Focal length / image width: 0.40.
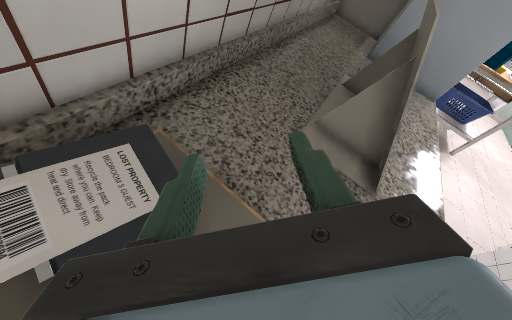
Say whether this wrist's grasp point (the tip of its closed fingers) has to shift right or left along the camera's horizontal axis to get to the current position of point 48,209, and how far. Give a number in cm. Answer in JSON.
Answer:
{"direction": "left", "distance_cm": 15.2}

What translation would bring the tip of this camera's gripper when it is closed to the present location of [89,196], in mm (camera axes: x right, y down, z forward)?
(-132, 34, 29)

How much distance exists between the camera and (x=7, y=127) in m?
0.223

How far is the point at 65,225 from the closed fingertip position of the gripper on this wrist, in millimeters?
148

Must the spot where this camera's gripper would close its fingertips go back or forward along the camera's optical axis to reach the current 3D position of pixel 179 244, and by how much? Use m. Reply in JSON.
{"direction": "back", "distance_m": 0.087}

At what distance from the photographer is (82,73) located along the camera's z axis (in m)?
0.257

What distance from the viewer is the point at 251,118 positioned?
17.26 inches

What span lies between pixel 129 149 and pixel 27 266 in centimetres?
11.2

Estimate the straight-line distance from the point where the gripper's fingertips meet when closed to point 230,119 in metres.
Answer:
0.277

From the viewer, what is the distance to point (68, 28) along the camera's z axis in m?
0.217

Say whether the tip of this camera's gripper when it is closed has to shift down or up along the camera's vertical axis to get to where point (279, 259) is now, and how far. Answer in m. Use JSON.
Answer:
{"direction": "down", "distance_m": 0.028}

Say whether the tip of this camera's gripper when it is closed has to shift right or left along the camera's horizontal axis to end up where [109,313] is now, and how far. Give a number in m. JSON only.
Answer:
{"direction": "left", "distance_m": 0.029}

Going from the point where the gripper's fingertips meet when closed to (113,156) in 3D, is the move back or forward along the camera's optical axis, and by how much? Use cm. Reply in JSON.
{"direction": "forward", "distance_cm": 5.5}

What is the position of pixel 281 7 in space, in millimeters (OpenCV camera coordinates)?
(70, -417, 597)

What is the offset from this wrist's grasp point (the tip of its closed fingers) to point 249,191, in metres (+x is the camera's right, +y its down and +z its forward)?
(-0.004, 0.052, 0.188)

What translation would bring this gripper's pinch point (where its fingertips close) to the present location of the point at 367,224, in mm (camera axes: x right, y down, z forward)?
(36, 20, -95)

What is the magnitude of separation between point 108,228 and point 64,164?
72 mm

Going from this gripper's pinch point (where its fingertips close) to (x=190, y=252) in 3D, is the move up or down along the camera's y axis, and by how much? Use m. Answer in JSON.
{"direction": "down", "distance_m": 0.030}

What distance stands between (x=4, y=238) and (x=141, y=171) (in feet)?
0.317

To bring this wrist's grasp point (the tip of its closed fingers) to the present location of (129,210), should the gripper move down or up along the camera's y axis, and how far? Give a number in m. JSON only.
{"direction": "down", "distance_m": 0.046}
